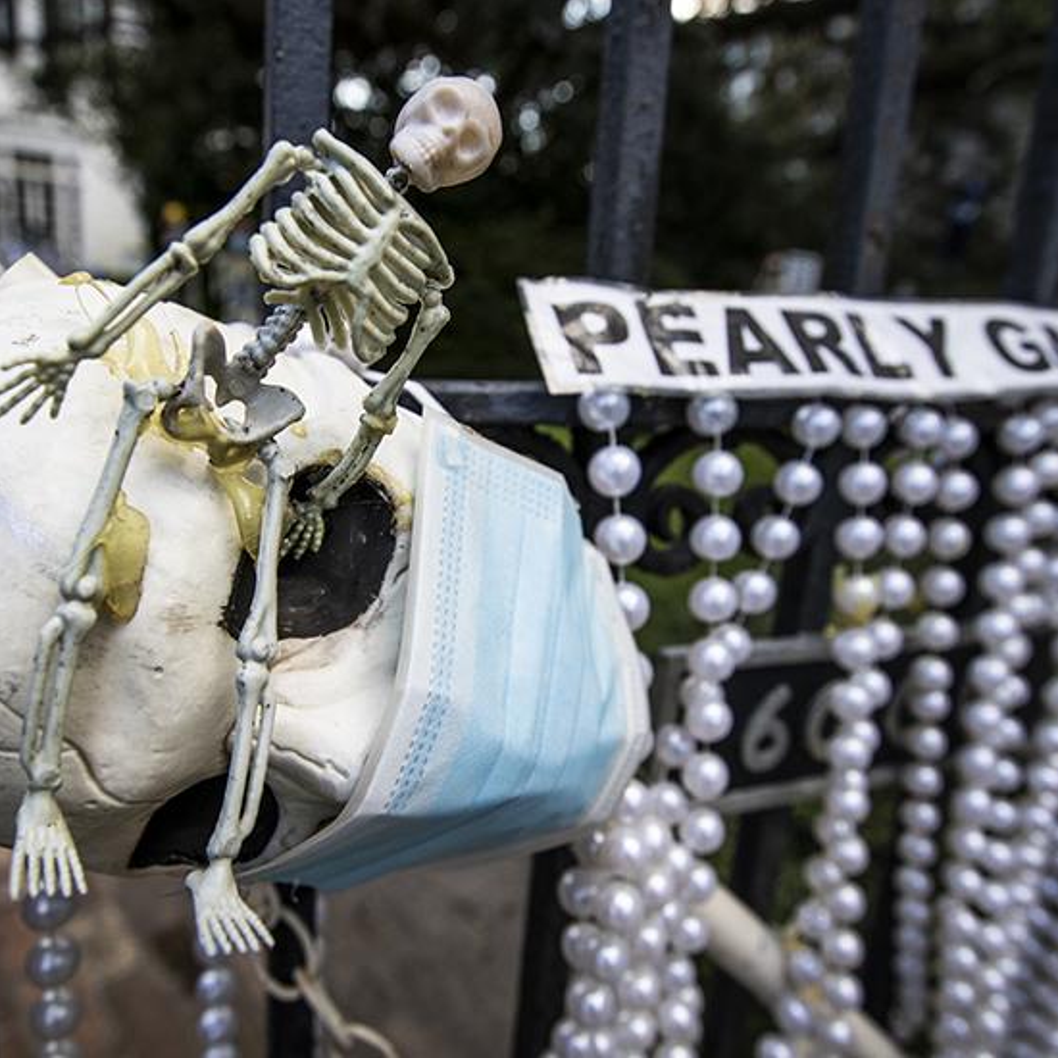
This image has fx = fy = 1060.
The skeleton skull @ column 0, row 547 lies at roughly 10.4 inches from the camera.
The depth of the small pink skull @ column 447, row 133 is 11.4 inches.
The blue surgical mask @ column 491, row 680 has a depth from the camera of 12.7 inches.
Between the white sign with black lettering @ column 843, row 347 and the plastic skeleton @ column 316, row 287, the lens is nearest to the plastic skeleton.
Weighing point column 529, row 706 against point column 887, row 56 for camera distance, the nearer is point column 529, row 706.
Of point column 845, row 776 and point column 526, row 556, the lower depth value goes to point column 526, row 556.
